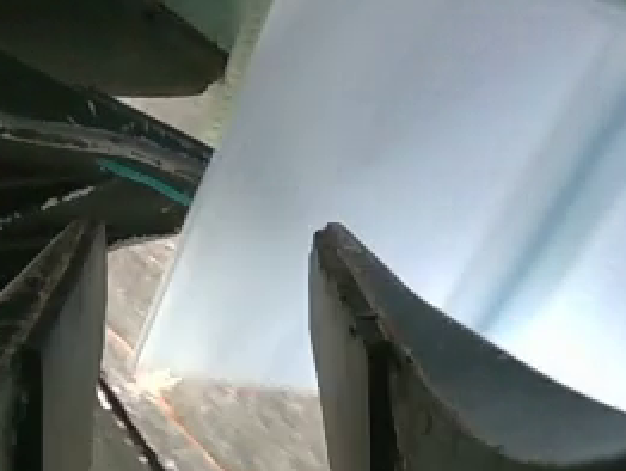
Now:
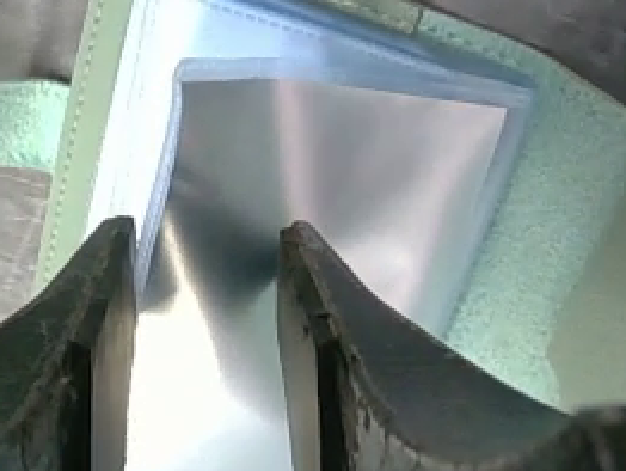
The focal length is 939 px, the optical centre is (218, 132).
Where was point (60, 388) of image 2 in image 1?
on the gripper
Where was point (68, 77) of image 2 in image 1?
moved
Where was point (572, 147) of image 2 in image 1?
out of view
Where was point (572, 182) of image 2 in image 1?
out of view
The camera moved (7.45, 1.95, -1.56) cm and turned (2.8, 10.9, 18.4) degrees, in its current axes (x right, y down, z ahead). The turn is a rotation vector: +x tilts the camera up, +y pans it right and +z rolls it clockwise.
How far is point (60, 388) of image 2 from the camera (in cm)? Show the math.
Same point in image 1: it moves with the camera, so can't triangulate
Depth by eye ≈ 8.5 cm
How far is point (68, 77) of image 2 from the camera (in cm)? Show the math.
Same point in image 1: it moved, so can't triangulate
Depth by eye ≈ 19.0 cm
